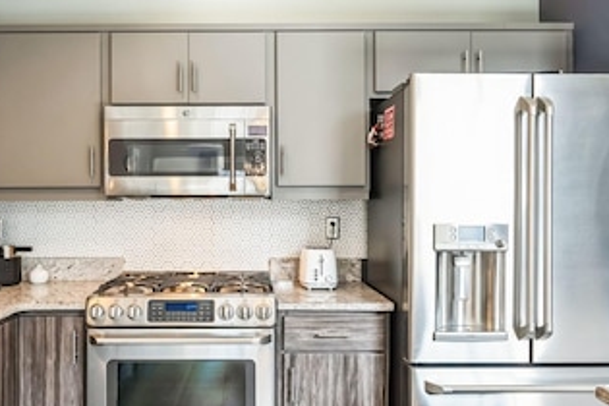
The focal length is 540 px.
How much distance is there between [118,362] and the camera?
2.18 meters

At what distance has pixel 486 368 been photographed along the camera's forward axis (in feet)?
7.23

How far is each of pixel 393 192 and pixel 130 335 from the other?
1.27 m

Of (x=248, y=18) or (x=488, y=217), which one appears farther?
(x=248, y=18)

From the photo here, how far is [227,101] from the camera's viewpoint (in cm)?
263

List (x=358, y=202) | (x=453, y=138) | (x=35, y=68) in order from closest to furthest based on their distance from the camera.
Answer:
(x=453, y=138), (x=35, y=68), (x=358, y=202)

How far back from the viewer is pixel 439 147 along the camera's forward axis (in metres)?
2.15

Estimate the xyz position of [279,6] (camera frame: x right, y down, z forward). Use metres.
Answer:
(-0.15, -1.05, 2.88)

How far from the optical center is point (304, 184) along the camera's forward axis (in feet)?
8.86

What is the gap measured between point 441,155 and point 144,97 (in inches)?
56.2

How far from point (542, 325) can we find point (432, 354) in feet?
1.42

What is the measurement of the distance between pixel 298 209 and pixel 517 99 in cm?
125

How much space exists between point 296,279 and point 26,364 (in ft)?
4.48

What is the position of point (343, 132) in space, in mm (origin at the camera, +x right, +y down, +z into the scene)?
(179, -352, 2705)

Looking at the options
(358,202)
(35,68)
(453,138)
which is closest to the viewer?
(453,138)

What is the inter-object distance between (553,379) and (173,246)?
6.17ft

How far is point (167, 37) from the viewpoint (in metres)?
2.58

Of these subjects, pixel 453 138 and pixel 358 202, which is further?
pixel 358 202

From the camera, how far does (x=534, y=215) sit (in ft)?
7.08

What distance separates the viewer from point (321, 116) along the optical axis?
8.83 feet

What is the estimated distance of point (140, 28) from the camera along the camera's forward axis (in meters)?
2.56

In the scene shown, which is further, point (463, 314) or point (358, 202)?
point (358, 202)

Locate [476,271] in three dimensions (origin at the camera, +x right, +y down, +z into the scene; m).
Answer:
(0.66, 0.27, 2.20)
